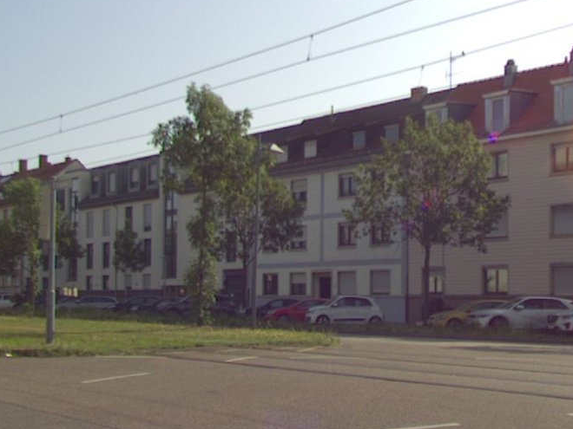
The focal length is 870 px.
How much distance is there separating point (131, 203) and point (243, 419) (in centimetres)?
6529

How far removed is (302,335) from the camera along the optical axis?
136ft

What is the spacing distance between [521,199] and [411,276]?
8.39 m

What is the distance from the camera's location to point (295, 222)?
47.9 m

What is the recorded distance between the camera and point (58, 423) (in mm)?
11371

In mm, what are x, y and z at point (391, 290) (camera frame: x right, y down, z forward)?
(6268, 4392, 50791)

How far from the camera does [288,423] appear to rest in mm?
10711

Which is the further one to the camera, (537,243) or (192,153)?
(537,243)

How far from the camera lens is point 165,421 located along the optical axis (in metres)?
11.3

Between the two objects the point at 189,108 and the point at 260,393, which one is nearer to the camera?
the point at 260,393

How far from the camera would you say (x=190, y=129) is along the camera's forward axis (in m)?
30.3

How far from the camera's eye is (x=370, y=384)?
15.5m

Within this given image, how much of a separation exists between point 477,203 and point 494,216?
3.45 ft

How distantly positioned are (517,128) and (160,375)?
32.8 m

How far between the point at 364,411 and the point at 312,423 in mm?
1326

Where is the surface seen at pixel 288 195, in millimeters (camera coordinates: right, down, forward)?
(209, -1205, 58421)

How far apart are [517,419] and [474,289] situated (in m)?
36.4

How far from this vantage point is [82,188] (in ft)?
266

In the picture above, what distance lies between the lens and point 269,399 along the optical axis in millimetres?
13185

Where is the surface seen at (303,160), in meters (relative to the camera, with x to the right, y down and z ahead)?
(1.24, -3.50, 59.00)

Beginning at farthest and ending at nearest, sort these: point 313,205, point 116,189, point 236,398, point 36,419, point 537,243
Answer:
point 116,189, point 313,205, point 537,243, point 236,398, point 36,419

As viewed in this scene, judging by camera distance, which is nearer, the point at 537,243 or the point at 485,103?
the point at 537,243

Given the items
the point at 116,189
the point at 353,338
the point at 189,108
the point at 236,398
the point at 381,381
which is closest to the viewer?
the point at 236,398
